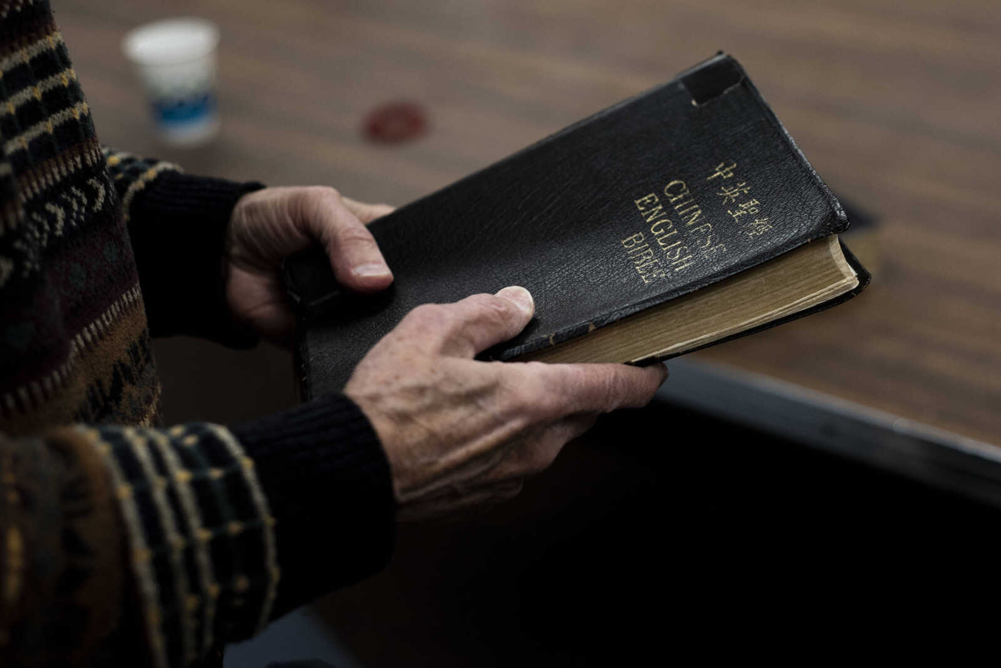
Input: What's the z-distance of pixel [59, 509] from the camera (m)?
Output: 0.446 m.
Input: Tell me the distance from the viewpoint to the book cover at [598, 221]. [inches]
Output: 22.6 in.
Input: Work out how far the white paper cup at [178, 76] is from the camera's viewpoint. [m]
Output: 0.947 m.
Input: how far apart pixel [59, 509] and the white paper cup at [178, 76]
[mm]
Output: 554 mm.
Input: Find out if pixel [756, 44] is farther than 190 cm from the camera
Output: No.
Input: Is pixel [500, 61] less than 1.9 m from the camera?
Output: Yes.
